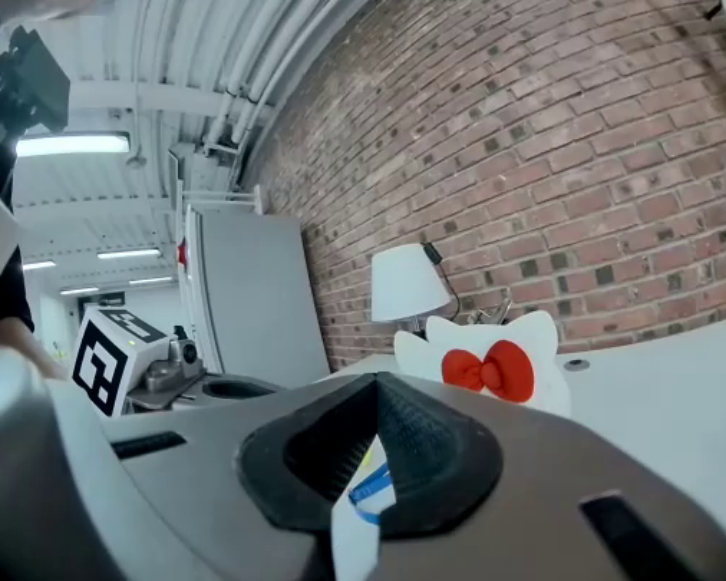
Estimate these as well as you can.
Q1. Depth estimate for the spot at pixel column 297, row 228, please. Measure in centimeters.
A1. It's about 112.6 centimeters away.

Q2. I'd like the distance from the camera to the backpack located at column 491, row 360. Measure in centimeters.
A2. I'd say 19.9 centimeters.

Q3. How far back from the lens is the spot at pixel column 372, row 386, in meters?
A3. It's roughly 0.106 meters from the lens.

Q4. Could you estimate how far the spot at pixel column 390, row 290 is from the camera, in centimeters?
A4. Roughly 52.1 centimeters from the viewpoint.

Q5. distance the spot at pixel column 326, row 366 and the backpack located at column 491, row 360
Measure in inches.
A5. About 41.1 inches apart.

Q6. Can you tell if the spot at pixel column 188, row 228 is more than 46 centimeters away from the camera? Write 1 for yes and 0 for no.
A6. 1

